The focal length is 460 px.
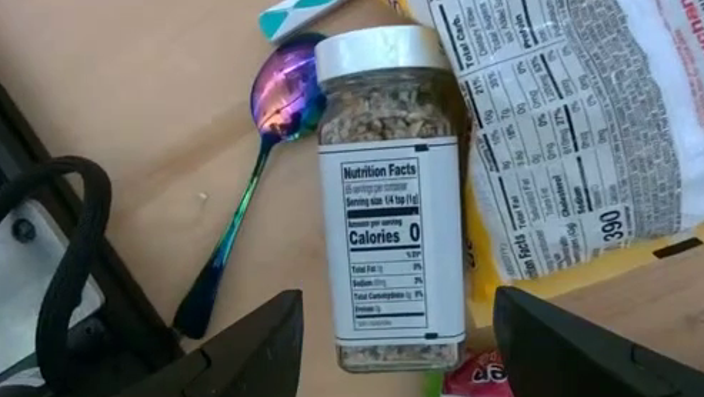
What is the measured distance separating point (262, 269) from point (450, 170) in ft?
0.307

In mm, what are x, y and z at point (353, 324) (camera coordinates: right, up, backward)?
(0, -41, -147)

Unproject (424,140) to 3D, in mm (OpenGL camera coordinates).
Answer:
(21, 17, -134)

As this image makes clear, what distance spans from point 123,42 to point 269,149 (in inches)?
2.85

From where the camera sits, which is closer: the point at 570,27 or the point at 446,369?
the point at 570,27

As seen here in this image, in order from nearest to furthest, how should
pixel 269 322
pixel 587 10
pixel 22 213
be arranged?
pixel 269 322, pixel 587 10, pixel 22 213

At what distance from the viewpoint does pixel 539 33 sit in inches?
4.81

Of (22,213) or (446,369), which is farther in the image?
(22,213)

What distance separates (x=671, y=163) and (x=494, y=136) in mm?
49

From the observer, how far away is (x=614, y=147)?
0.126 m

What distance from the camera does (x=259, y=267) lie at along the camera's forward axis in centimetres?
19.0

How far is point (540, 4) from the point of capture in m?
0.121

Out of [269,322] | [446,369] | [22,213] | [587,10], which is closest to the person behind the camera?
[269,322]

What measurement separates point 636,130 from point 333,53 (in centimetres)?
8.7

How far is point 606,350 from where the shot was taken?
7.0 centimetres

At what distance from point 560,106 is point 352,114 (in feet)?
0.188

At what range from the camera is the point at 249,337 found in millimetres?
77

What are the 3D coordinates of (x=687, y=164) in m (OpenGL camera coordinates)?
(0.092, 0.009, -0.126)

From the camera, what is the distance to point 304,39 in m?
0.174

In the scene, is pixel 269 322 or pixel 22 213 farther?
pixel 22 213

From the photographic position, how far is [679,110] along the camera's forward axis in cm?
12.0

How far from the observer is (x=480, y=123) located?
12.8 centimetres

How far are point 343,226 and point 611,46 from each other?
87 mm
